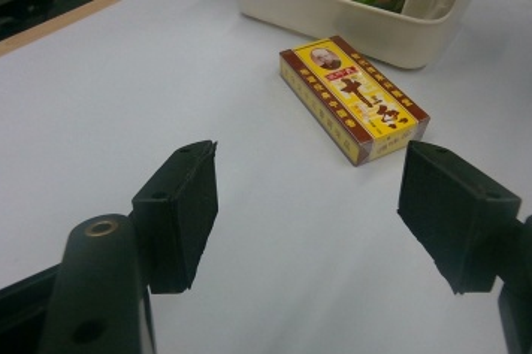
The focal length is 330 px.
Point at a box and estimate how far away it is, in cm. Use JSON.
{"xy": [371, 118], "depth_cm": 22.2}
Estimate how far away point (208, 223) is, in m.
0.096
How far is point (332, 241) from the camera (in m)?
0.193
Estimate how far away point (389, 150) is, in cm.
22.9
